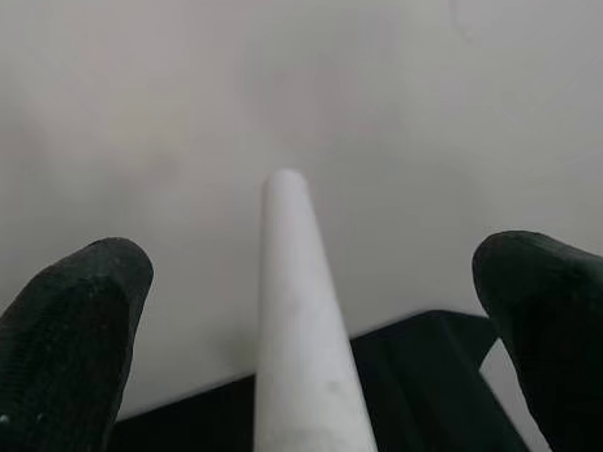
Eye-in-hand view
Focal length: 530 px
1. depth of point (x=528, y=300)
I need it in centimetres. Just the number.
8.4
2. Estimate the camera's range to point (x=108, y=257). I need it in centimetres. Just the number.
8.8
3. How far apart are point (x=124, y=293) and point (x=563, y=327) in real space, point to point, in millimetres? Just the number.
66
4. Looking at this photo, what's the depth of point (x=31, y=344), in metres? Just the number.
0.066
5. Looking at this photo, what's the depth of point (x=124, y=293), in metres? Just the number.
0.086
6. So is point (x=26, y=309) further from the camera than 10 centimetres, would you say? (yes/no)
No
